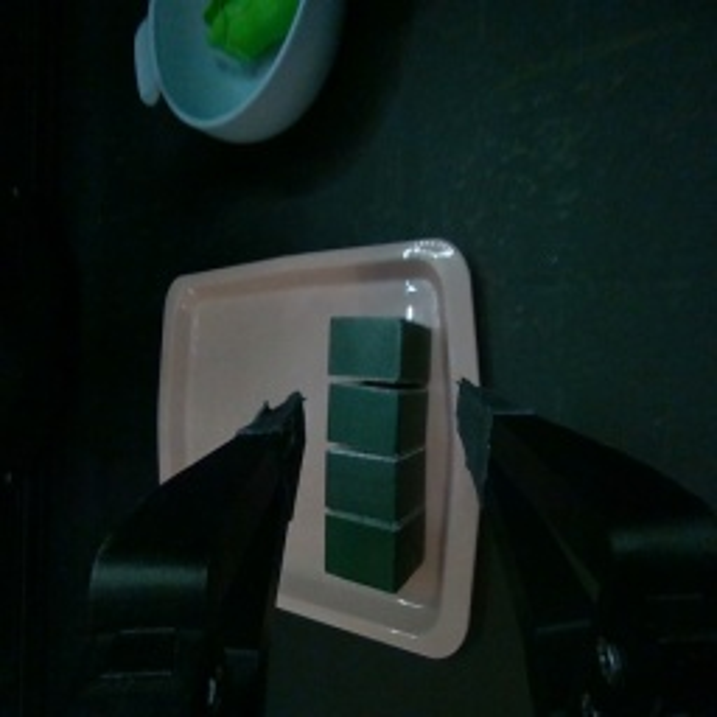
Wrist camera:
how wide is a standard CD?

A standard CD is 120 mm across.

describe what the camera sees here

A dim view between two dark gripper fingers of a row of four dark green blocks on a pale pink tray, with a pale bowl holding something bright green near the top.

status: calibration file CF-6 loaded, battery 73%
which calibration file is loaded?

Calibration file CF-6 is loaded.

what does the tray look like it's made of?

It looks like glossy, hard plastic.

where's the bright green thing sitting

in the pale blue bowl

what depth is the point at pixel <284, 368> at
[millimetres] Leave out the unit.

262

